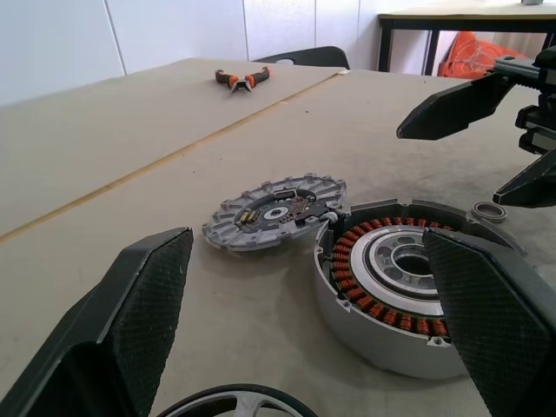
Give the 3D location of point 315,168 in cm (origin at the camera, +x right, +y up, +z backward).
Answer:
(3.2, 3.8, -28.5)

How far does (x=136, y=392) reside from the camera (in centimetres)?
6.4

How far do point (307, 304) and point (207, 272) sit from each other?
0.196 ft

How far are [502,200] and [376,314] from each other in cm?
8.9

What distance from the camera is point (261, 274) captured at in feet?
0.604

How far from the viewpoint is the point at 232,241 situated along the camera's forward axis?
19.0 centimetres

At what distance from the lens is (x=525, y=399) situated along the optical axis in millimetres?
61

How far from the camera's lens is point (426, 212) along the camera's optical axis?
0.179m

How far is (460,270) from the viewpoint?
0.265ft

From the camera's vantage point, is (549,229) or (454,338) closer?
(454,338)

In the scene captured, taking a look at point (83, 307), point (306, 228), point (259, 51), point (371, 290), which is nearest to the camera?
point (83, 307)

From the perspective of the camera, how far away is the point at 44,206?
0.849 ft

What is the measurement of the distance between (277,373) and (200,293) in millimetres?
61

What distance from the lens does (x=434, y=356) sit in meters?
0.115

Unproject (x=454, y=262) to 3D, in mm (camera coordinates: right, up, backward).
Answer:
(44, -12, -84)

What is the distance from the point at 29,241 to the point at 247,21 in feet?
2.755

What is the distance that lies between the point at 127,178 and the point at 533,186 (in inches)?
10.99

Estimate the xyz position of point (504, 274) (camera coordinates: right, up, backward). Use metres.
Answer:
(0.046, -0.012, -0.068)

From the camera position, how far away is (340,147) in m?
0.319

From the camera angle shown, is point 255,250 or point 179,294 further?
point 255,250

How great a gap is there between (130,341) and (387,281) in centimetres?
10.1

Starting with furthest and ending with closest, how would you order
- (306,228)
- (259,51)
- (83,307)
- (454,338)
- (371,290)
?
(259,51) > (306,228) > (371,290) > (454,338) > (83,307)

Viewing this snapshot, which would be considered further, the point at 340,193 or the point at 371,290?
the point at 340,193
